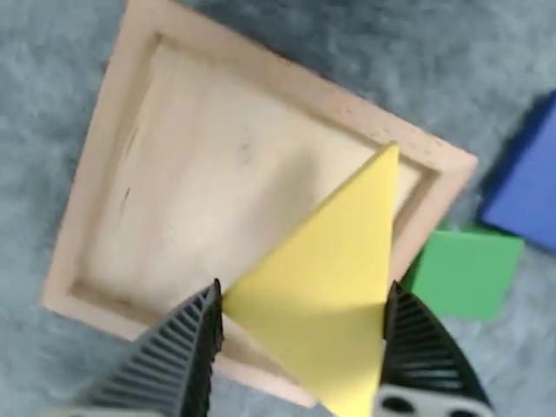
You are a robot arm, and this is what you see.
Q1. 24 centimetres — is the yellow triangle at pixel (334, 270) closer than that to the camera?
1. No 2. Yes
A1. 2

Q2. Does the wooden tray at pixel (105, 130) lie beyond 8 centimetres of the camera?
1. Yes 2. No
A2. 1

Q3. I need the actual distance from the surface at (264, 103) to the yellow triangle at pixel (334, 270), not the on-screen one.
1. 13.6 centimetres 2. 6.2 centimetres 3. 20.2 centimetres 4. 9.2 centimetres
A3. 2

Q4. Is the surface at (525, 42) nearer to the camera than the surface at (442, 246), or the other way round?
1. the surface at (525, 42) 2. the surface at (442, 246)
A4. 1

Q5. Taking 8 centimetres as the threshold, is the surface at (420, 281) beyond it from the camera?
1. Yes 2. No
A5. 1

